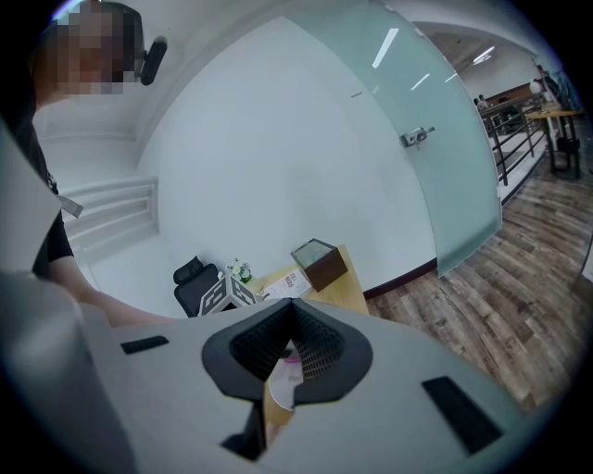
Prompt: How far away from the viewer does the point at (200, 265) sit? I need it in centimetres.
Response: approx. 115.5 cm

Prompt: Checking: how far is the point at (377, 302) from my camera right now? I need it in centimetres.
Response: approx. 98.1 cm

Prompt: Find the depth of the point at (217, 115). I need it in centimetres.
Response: approx. 80.6 cm

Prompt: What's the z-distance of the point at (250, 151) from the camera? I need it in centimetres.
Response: approx. 86.1 cm

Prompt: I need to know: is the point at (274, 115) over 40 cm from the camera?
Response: yep

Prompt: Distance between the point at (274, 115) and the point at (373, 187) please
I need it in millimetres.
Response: approx. 792 mm

